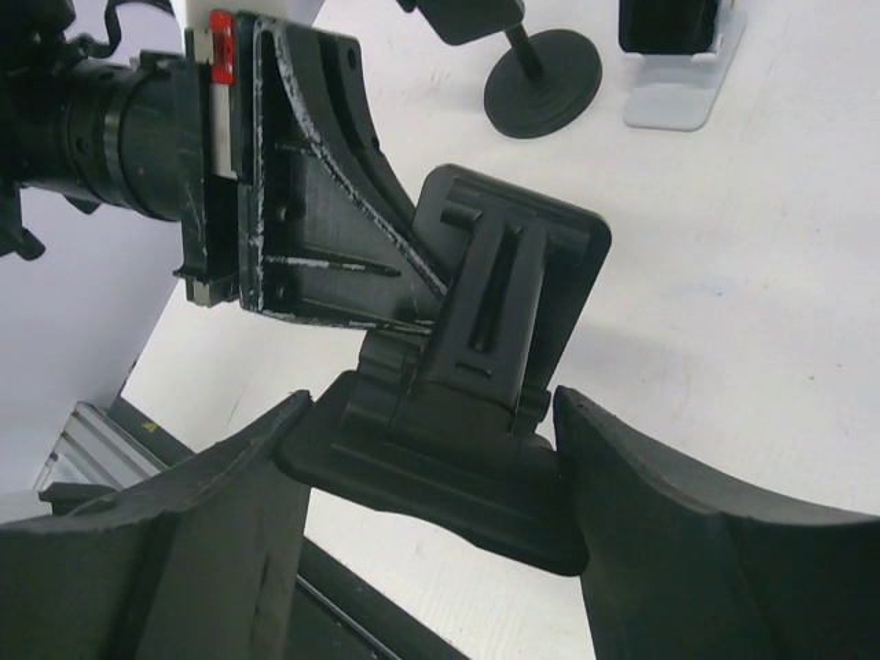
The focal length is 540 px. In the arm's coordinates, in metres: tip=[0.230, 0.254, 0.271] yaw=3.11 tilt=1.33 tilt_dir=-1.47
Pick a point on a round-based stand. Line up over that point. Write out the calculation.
Round-based stand: at (545, 81)
Where the gripper would land: (436, 400)
Error right in the picture ≈ -0.015 m (as if seen from straight overhead; perspective puts the point's pixel right of the landing spot)
Error up in the picture ≈ 0.364 m
Picture right, in the arm's axes = (cos(yaw), sin(yaw)) = (cos(3.11), sin(3.11)) = (-1.000, 0.032)
Picture up, in the arm's axes = (-sin(yaw), cos(yaw)) = (-0.032, -1.000)
Move = error right · picture right + error up · picture up = -0.015 · (-1.000, 0.032) + 0.364 · (-0.032, -1.000) = (0.003, -0.364) m
Target = tip + move = (0.230, 0.254) + (0.003, -0.364) = (0.233, -0.110) m
Distance to move = √(0.003² + (-0.364)²) = 0.364 m
Lined up before moving (within 0.02 m)? 0.364 ≥ 0.02, so no
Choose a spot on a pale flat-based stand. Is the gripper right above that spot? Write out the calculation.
Pale flat-based stand: at (677, 90)
Where the gripper would land: (436, 400)
Error right in the picture ≈ 0.086 m
Error up in the picture ≈ 0.314 m
Picture right, in the arm's axes = (cos(yaw), sin(yaw)) = (cos(3.11), sin(3.11)) = (-1.000, 0.032)
Picture up, in the arm's axes = (-sin(yaw), cos(yaw)) = (-0.032, -1.000)
Move = error right · picture right + error up · picture up = 0.086 · (-1.000, 0.032) + 0.314 · (-0.032, -1.000) = (-0.096, -0.311) m
Target = tip + move = (0.230, 0.254) + (-0.096, -0.311) = (0.134, -0.057) m
Distance to move = √((-0.096)² + (-0.311)²) = 0.325 m
Lined up (within 0.02 m)? 0.325 ≥ 0.02, so no
